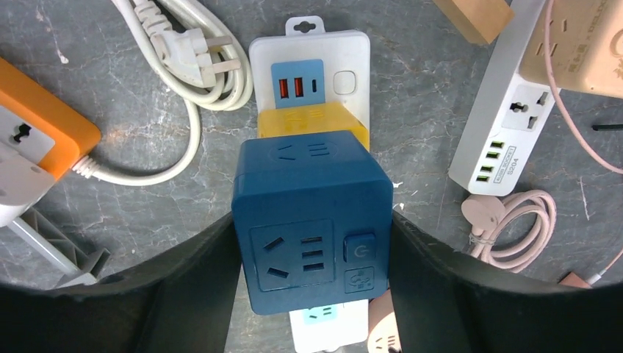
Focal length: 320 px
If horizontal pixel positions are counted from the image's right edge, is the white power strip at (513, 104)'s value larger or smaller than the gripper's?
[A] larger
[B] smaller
B
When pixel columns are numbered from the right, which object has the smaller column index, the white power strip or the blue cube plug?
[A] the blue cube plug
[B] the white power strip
B
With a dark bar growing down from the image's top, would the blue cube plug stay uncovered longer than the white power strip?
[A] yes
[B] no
A
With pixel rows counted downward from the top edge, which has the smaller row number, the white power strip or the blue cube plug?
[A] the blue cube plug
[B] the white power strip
B
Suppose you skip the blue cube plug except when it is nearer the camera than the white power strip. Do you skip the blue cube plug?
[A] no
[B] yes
A
